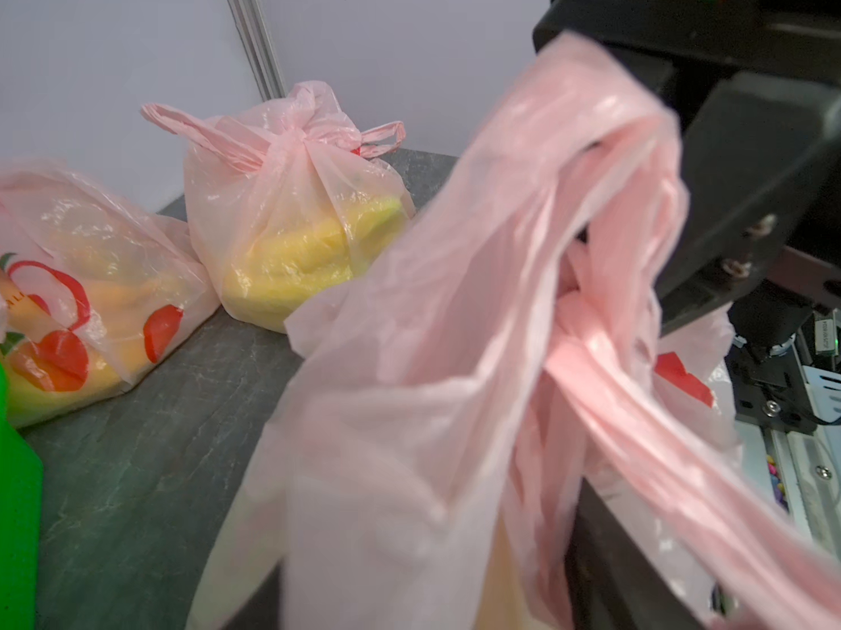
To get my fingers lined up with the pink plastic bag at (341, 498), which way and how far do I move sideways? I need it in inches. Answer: Laterally, the pink plastic bag at (341, 498) lies away from the gripper tips by 0.7 inches to the left.
